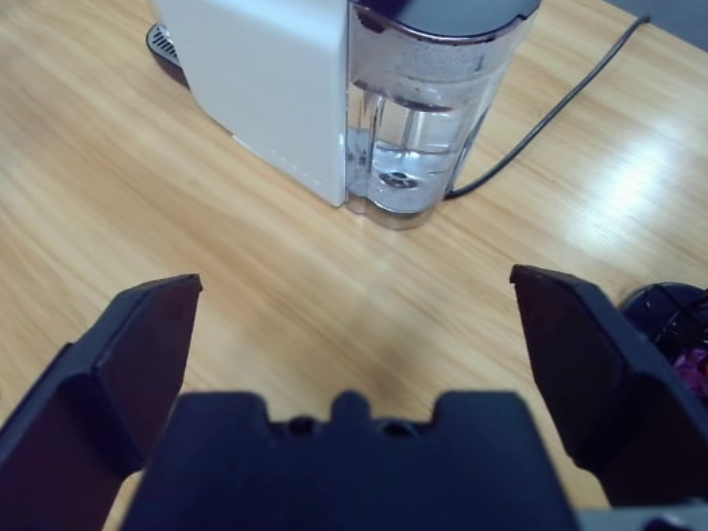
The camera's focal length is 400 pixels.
Need the closer of the point at 459,146 and the point at 573,418 to the camera.
The point at 573,418.
How far back from the lens is the point at 437,45? (Unit: centimetres)
About 19.0 cm.
What depth would a depth sensor at the camera report for the point at 82,298? (Unit: centimetres)
About 30.0 cm.
the depth at the point at 544,240? (Unit: centimetres)
About 33.8 cm.
What's the camera depth reading for the point at 151,66? (Unit: centimetres)
About 41.5 cm.
